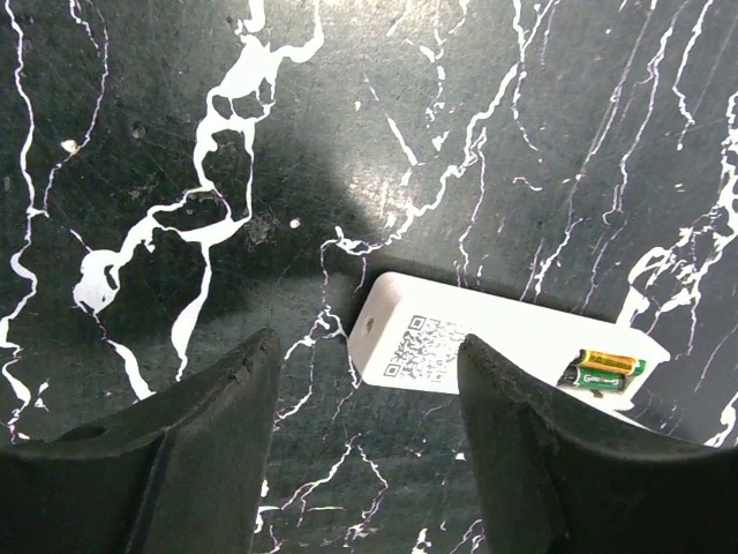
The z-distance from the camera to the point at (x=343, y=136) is 145 mm.
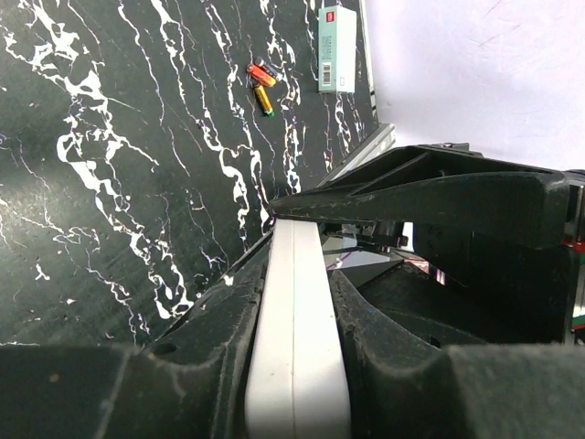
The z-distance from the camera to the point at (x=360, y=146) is 732 mm.
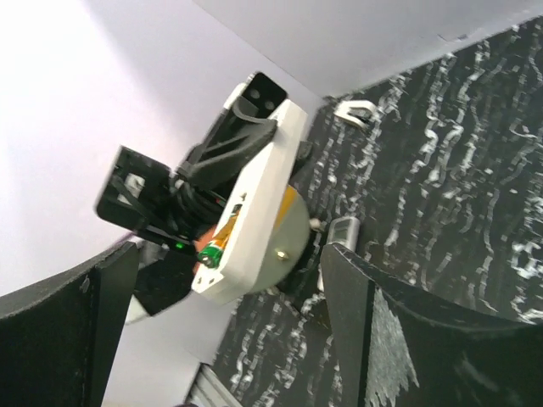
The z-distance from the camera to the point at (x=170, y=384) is 801 mm.
